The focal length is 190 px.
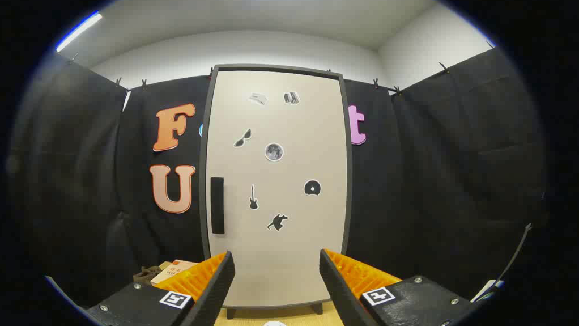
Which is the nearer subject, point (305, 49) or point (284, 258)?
point (284, 258)

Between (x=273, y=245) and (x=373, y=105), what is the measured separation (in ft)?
3.919

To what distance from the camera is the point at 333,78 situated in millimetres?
493

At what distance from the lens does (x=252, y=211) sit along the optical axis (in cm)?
40.5

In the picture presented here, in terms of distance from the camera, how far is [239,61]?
3.834 feet

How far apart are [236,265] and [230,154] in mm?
316

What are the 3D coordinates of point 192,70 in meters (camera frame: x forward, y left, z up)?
(1.085, 0.692, 0.812)

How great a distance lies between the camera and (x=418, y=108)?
3.125ft

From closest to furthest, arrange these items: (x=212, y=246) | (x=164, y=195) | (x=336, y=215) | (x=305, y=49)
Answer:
(x=212, y=246)
(x=336, y=215)
(x=164, y=195)
(x=305, y=49)

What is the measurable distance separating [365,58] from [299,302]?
205.9 cm

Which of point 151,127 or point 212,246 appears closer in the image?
point 212,246

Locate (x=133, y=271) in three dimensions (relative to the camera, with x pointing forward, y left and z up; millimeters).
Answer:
(661, 1010, -798)

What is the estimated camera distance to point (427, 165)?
0.886 meters

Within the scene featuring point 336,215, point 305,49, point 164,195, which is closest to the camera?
point 336,215

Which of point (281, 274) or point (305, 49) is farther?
point (305, 49)

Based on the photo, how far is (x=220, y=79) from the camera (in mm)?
426

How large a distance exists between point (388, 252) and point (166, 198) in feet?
4.679

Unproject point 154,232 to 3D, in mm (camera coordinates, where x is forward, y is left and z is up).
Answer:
(831, 815, -469)

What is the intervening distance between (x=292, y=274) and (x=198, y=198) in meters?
0.722

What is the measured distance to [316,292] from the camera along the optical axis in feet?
1.391

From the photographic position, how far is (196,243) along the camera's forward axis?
86.9 centimetres

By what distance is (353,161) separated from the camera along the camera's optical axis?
1.095m

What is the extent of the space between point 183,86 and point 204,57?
396 millimetres
